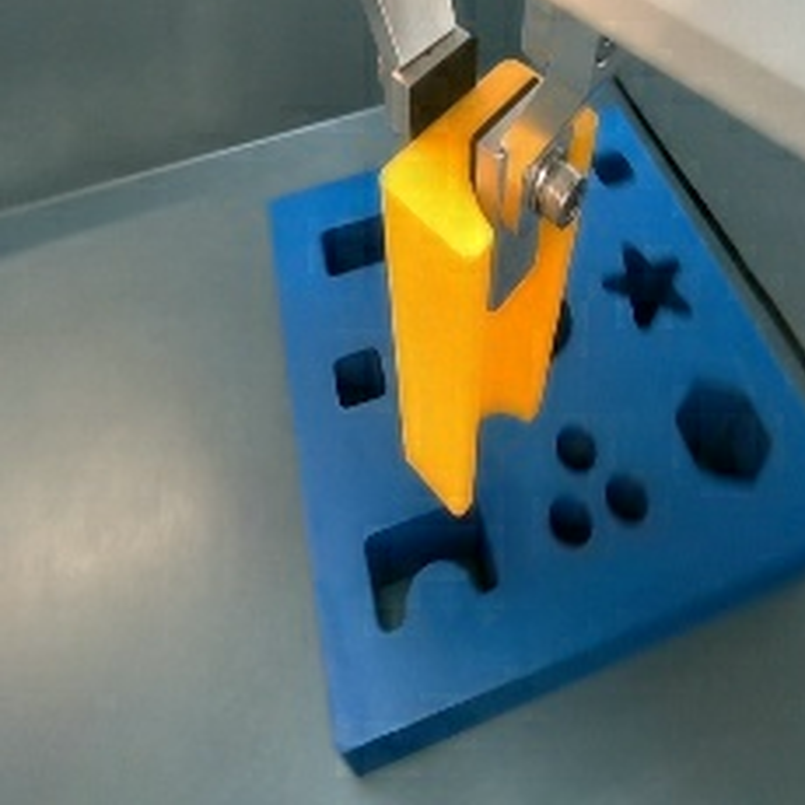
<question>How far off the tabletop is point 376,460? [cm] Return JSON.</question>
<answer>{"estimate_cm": 4.9}</answer>
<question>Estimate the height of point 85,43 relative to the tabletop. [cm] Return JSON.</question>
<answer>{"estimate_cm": 7.5}</answer>
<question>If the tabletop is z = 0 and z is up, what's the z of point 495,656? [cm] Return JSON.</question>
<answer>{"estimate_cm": 4.9}</answer>
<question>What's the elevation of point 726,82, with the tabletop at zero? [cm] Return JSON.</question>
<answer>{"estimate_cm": 22.5}</answer>
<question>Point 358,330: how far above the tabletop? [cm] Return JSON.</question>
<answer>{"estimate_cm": 5.0}</answer>
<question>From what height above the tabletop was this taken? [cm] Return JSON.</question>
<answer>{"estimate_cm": 26.4}</answer>
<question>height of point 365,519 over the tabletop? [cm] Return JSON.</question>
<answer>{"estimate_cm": 4.9}</answer>
